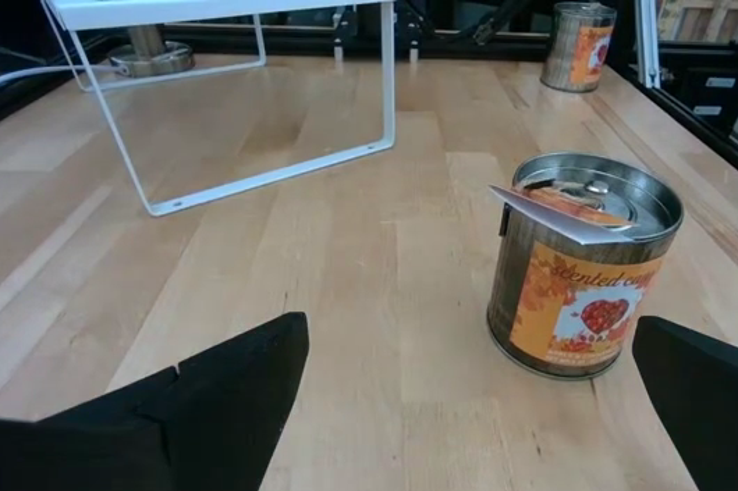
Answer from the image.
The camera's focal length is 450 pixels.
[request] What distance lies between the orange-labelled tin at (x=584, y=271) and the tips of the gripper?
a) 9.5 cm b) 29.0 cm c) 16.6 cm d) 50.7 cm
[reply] a
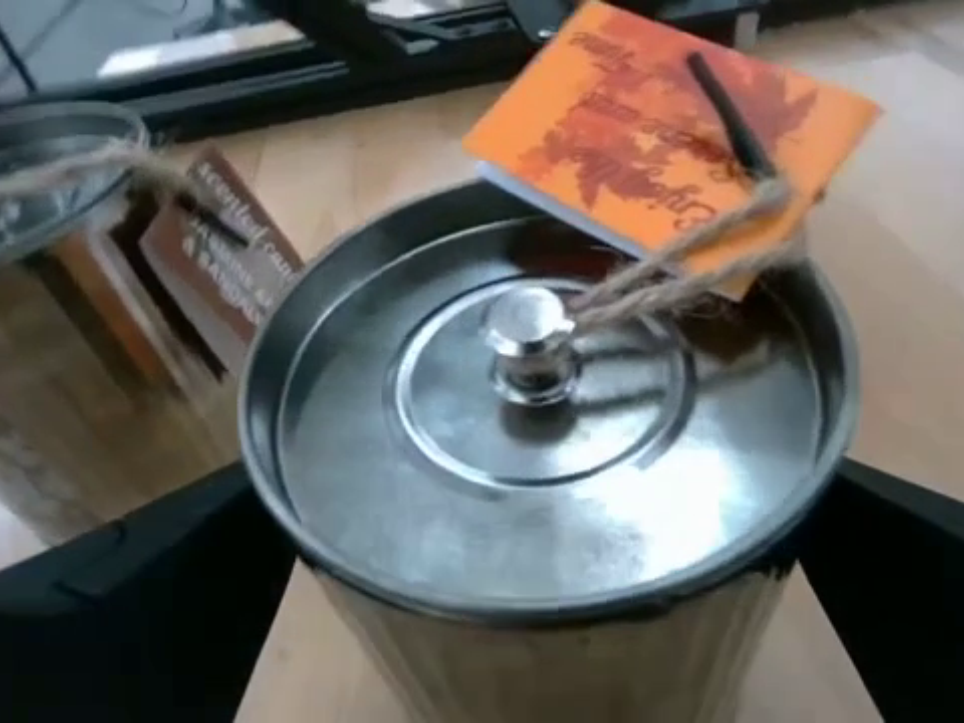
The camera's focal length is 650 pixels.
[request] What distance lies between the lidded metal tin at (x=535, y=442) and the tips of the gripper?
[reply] 2.6 cm
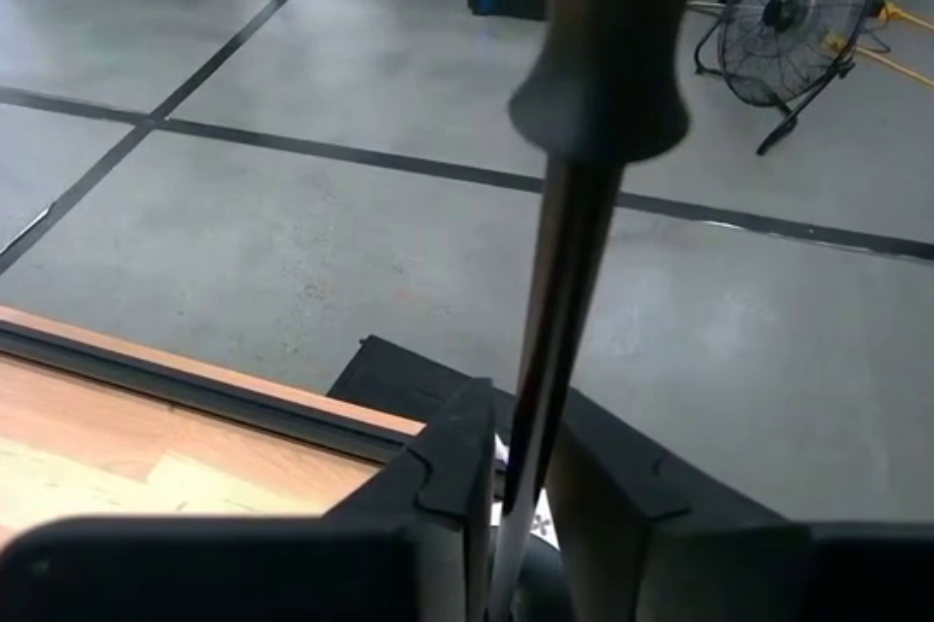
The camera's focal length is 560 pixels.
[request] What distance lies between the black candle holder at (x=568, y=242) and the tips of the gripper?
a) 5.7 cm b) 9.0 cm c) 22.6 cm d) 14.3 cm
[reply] a
